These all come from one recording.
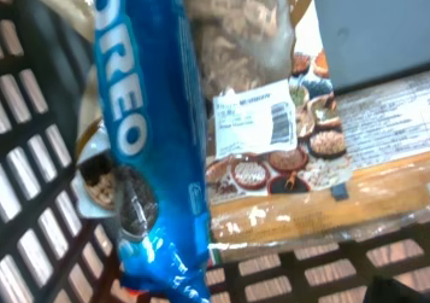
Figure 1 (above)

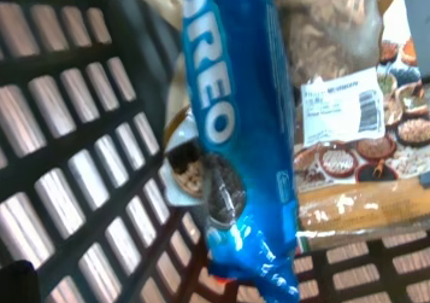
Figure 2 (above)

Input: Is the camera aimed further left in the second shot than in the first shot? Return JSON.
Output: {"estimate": "yes"}
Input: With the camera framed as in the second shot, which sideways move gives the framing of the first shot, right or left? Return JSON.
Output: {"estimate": "right"}
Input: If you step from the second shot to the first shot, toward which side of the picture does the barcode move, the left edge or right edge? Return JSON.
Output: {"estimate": "left edge"}
